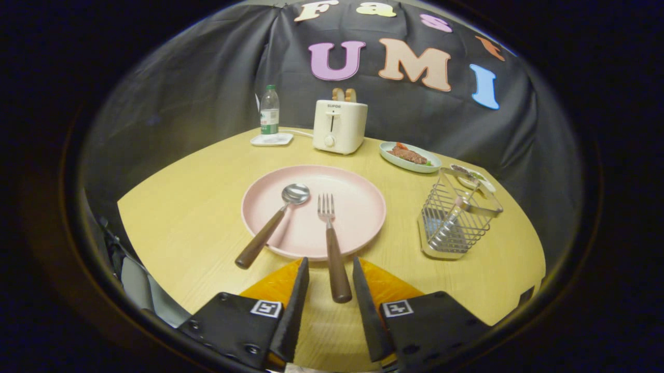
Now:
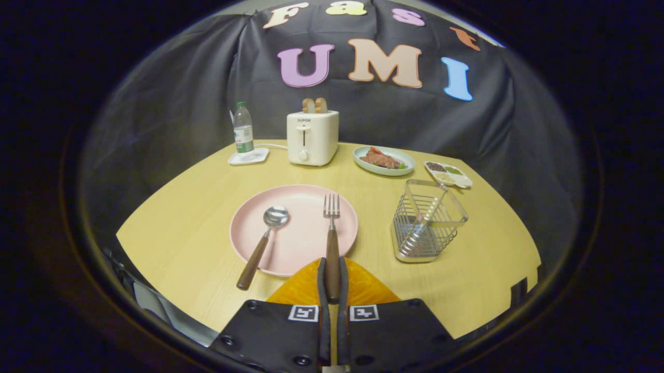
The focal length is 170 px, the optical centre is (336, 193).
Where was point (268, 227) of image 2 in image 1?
[286, 204]
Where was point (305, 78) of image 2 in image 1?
[335, 72]
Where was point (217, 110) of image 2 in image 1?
[244, 95]
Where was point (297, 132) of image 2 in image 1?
[326, 117]
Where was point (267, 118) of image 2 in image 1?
[294, 108]
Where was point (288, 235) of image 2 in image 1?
[306, 214]
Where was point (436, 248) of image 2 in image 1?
[465, 244]
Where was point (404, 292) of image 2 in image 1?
[428, 289]
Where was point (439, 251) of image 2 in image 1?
[467, 248]
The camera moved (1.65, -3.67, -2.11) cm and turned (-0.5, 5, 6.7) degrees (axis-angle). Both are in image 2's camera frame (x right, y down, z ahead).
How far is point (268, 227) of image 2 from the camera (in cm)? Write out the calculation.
Same point in image 1: (286, 204)
Lens distortion: too large to triangulate
Depth by eye ≈ 25.8 cm
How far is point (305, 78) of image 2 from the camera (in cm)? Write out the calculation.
Same point in image 1: (335, 72)
Lens distortion: too large to triangulate
Depth by eye ≈ 61.4 cm
